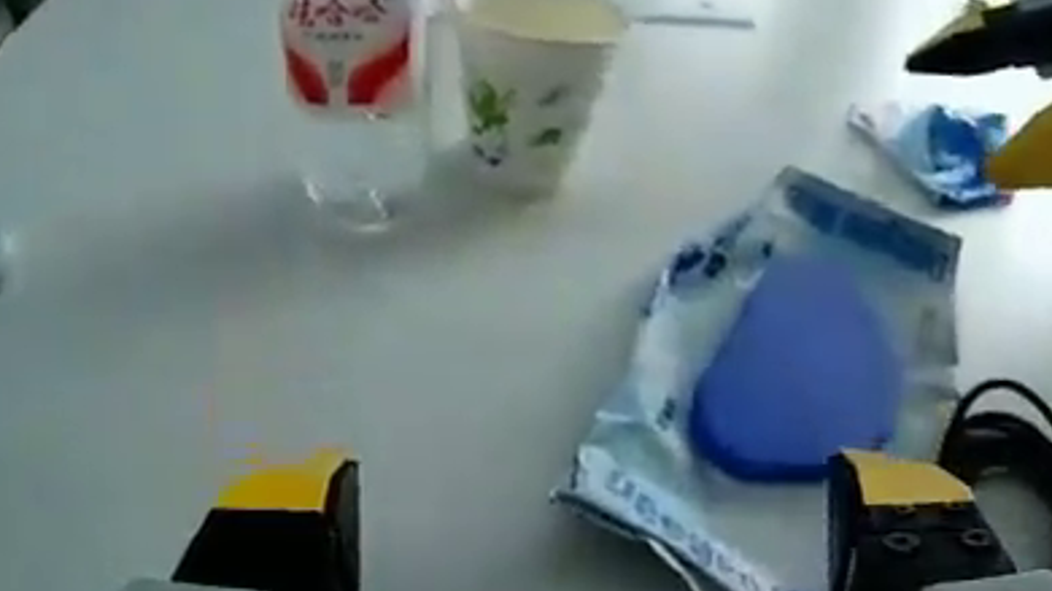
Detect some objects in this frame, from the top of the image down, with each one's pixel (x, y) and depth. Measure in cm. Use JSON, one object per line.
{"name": "blue and white packet", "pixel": [942, 149], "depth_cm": 34.5}
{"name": "blue plastic object", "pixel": [805, 371], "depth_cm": 19.2}

